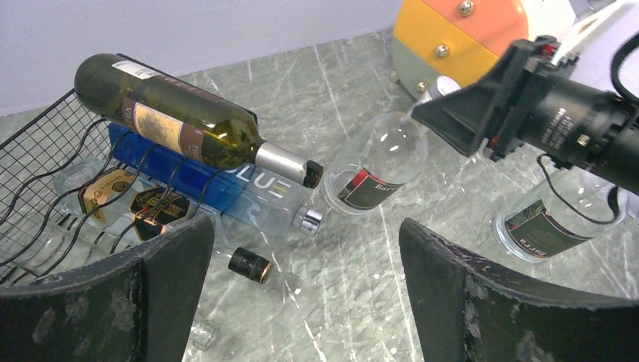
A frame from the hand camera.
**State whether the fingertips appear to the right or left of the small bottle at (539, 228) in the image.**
left

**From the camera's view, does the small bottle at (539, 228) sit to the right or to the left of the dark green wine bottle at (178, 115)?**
right

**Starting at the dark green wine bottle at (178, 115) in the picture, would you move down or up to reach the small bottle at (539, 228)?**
down

